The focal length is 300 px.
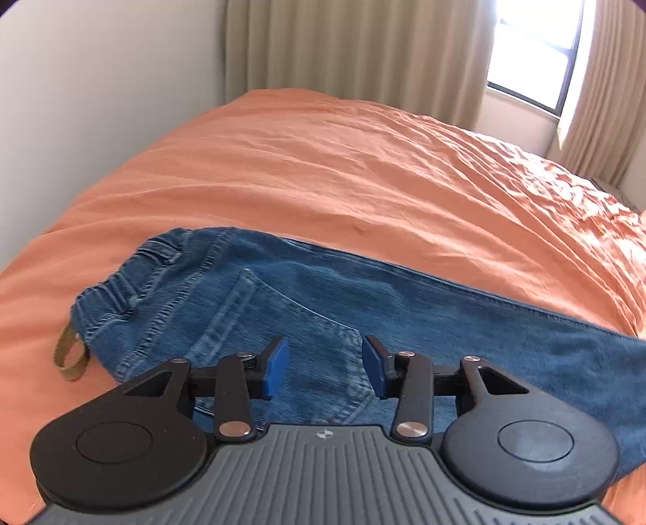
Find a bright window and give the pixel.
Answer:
(532, 48)

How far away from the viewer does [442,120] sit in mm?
1373

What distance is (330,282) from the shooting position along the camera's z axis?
11.35 inches

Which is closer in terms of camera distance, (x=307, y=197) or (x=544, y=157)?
(x=307, y=197)

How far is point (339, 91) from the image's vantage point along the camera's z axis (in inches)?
54.59

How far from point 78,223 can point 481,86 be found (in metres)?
1.69

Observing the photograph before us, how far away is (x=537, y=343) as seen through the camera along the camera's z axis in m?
0.30

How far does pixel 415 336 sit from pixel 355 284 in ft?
0.26

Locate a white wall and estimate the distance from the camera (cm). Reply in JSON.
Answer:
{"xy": [101, 89], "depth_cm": 65.5}

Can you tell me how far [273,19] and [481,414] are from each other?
1.77 meters

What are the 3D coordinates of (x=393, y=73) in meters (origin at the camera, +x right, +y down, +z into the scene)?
(0.348, -1.015, 1.270)

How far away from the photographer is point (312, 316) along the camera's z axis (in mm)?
260

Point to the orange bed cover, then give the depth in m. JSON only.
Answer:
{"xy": [343, 170], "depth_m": 0.506}

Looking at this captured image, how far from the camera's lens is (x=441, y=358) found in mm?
270

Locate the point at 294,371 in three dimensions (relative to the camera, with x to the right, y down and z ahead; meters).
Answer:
(-0.023, 0.076, 0.223)

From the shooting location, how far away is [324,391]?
211 mm

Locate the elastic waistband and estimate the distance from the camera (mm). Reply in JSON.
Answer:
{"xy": [120, 282], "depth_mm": 229}

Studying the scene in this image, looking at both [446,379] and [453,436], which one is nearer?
[453,436]

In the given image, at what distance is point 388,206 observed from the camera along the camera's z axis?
0.44 metres

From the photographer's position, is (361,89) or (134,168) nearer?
(134,168)

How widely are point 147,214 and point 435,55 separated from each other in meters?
1.49
